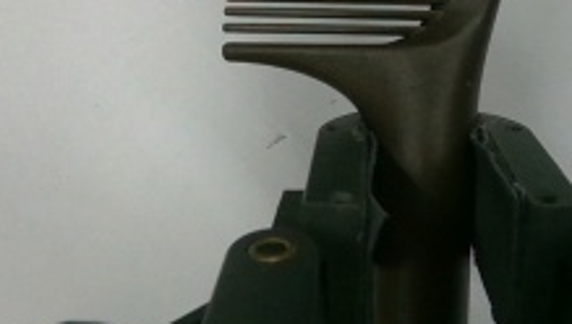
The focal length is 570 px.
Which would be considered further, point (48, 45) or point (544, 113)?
point (48, 45)

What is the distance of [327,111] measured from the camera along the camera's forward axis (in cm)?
15.9

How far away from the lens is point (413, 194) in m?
0.084

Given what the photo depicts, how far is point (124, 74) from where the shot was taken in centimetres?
17.0

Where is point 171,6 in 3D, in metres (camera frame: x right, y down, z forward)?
(-0.033, -0.046, 0.170)

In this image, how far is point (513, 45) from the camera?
151 mm

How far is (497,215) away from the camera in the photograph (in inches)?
2.97

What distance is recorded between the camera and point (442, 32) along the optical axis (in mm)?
75

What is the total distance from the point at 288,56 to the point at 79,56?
105mm

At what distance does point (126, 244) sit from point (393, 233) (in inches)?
3.92

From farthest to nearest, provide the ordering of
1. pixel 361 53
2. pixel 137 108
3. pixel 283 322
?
pixel 137 108 → pixel 361 53 → pixel 283 322

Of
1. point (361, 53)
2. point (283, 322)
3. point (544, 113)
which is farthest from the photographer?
point (544, 113)

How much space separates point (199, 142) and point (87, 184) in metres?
0.033

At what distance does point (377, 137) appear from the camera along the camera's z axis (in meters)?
0.084

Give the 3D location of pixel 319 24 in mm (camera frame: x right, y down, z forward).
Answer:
(5, -21, 87)

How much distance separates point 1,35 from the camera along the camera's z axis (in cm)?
17.8

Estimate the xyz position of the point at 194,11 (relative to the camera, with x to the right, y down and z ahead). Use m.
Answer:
(-0.026, -0.044, 0.168)

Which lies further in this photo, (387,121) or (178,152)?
(178,152)

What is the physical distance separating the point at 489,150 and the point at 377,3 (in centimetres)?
2.7

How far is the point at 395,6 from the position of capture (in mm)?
79

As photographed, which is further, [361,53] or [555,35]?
[555,35]

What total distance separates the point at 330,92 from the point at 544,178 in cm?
9.3

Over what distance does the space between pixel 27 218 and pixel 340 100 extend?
93 mm
